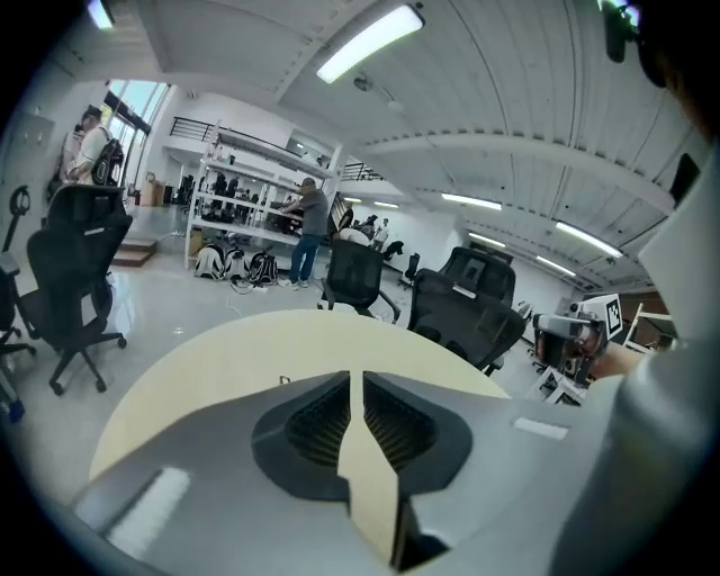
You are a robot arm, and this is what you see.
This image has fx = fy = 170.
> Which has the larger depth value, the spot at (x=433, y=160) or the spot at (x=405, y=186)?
the spot at (x=405, y=186)
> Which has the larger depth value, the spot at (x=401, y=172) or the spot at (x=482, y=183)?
the spot at (x=401, y=172)
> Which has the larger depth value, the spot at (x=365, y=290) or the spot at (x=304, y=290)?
the spot at (x=304, y=290)
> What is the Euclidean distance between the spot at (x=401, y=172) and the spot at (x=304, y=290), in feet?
approximately 11.3 ft
